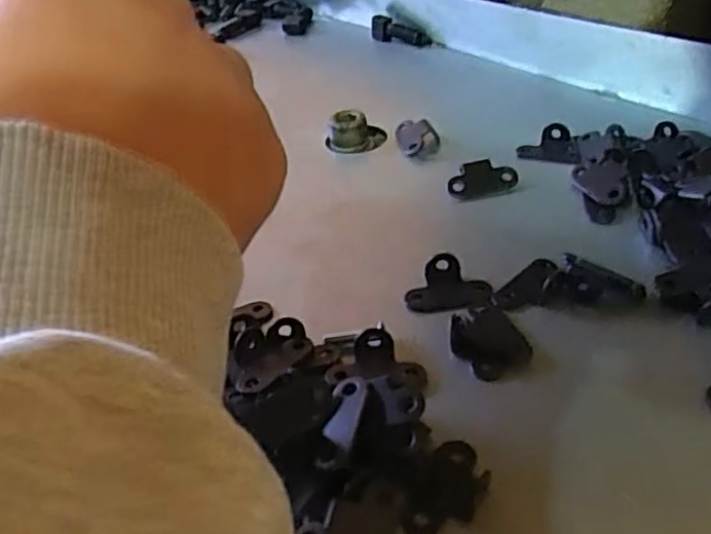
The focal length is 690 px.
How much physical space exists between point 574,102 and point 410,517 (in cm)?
25.1

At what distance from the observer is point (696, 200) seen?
0.248 m

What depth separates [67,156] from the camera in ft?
0.425

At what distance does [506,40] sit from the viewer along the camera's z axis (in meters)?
0.373

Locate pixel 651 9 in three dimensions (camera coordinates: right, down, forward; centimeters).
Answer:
(13.6, -11.8, 31.7)

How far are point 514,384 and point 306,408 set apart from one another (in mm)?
61

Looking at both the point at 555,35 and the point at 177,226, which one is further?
the point at 555,35

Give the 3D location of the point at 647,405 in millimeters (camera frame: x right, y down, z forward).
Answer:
(80, 38, 189)

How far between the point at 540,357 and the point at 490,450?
37 millimetres

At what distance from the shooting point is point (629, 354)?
20.5 cm

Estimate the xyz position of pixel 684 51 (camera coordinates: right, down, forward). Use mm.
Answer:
(138, -90, 291)

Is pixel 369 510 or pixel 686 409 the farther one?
pixel 686 409

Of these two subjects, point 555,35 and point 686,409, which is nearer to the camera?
point 686,409

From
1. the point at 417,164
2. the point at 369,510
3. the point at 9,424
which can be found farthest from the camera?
the point at 417,164

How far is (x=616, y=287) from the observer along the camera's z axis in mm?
224

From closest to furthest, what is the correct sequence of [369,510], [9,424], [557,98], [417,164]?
[9,424] → [369,510] → [417,164] → [557,98]

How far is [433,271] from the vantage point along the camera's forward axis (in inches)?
9.45

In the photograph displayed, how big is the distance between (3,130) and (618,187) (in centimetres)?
21.3

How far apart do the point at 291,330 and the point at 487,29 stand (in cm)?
23.6

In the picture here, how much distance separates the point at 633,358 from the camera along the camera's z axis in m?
0.203

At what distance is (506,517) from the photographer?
0.168 m

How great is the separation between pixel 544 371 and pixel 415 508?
5.9 cm

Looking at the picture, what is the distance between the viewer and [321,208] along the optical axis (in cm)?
28.7
